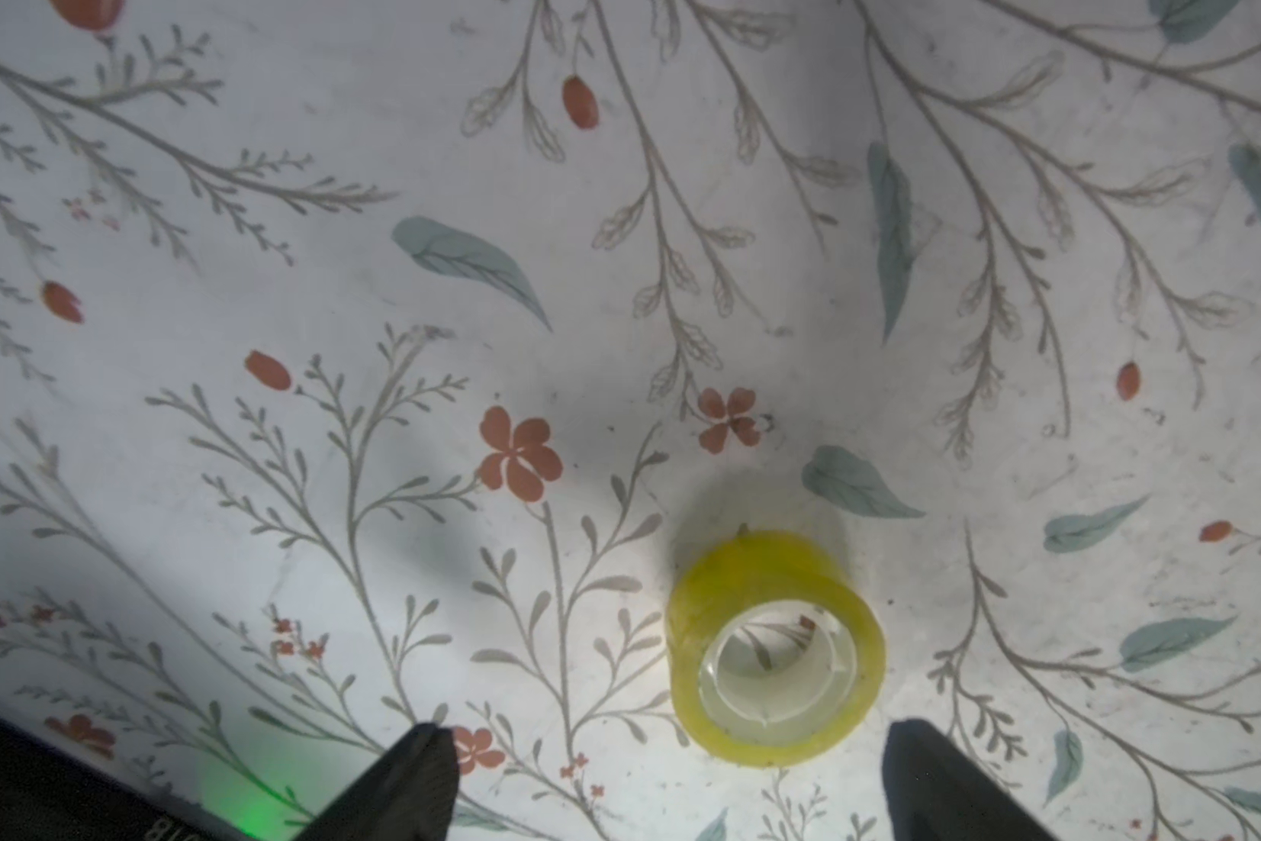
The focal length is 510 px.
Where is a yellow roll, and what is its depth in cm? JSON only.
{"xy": [768, 719], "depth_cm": 11.8}
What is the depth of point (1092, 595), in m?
0.132
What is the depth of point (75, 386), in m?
0.101
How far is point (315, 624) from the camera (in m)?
0.120
